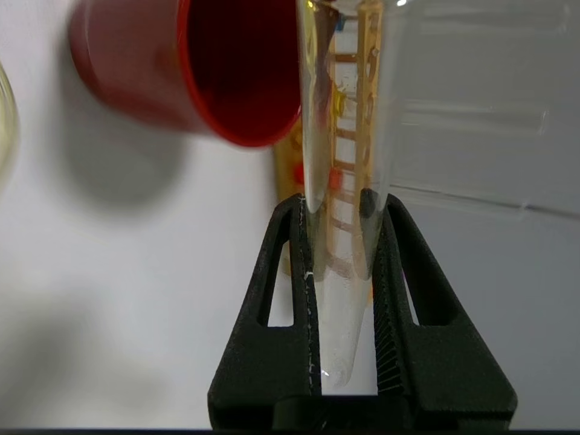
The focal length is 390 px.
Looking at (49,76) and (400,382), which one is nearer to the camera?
(400,382)

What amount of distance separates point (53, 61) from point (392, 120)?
1.260 ft

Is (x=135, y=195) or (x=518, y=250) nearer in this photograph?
(x=135, y=195)

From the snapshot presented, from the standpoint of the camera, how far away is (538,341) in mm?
476

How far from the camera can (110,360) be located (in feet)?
0.79

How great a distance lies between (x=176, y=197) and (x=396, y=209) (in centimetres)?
14.9

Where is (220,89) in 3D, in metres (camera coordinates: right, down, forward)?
(-0.039, -0.071, 0.222)

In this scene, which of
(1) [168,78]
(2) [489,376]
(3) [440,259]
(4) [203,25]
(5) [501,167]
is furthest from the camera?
(3) [440,259]

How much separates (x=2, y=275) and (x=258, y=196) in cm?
17.9

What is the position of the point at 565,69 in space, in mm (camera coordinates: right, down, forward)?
(257, -139, 356)

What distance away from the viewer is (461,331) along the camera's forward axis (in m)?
0.12

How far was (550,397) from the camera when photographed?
0.50 metres

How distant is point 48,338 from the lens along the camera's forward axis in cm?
20.8

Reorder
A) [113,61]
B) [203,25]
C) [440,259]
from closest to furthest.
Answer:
[113,61], [203,25], [440,259]

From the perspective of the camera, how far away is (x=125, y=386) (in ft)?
0.84

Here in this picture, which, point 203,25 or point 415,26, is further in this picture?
point 415,26

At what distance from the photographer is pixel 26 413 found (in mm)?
207

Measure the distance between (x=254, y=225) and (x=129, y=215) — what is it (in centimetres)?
11.3

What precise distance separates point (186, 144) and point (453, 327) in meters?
0.20

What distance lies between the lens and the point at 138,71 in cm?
15.6

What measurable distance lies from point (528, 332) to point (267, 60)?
0.47m

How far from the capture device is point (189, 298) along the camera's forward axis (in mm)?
285

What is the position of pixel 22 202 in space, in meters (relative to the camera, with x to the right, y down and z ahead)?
(-0.123, -0.007, 0.185)
